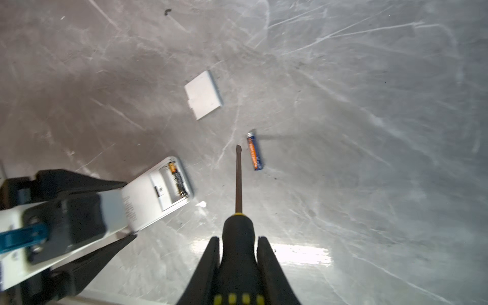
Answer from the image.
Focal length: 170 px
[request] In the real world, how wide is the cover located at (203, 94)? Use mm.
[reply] About 45 mm.
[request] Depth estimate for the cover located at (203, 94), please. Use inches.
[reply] Roughly 8.9 in from the viewpoint.
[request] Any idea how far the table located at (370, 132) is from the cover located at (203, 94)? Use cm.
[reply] approx 19.5 cm
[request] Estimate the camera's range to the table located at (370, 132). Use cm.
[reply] It's roughly 17.7 cm from the lens.
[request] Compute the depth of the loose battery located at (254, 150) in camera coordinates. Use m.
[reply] Looks like 0.199 m.
